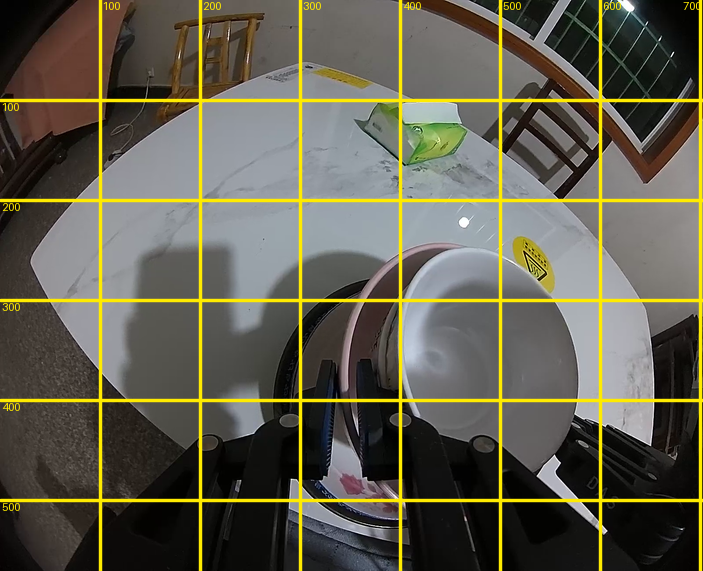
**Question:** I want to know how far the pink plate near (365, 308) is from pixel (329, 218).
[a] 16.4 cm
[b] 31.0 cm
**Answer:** a

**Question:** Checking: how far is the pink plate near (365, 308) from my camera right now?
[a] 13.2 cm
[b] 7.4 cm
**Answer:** a

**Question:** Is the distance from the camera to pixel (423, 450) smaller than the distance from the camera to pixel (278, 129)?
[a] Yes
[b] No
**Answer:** a

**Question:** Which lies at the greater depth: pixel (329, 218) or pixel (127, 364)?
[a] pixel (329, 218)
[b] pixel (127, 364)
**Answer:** a

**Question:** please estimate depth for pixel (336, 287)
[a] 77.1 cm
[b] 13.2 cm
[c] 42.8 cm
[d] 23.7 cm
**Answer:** d

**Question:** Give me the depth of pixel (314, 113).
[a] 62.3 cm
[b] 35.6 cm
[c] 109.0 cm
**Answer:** b

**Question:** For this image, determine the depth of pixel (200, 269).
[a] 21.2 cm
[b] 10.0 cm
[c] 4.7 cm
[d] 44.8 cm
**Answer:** a

